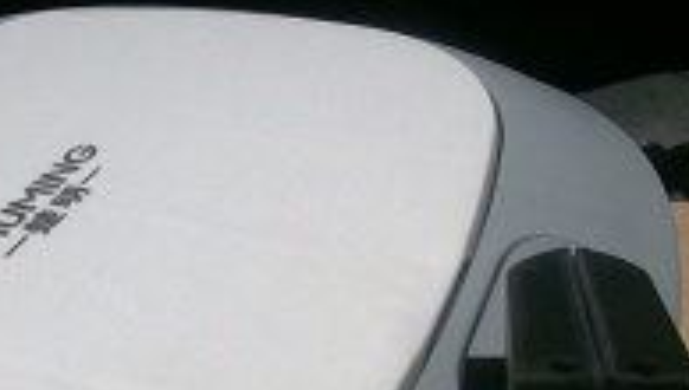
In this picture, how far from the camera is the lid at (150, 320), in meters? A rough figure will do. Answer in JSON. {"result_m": 0.11}
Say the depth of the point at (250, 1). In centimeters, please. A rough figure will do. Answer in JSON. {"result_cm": 116}
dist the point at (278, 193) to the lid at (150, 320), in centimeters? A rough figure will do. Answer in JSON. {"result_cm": 4}
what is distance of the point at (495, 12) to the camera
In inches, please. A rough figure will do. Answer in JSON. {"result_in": 50}
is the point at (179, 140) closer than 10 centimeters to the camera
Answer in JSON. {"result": false}
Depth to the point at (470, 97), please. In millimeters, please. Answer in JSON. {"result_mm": 173}
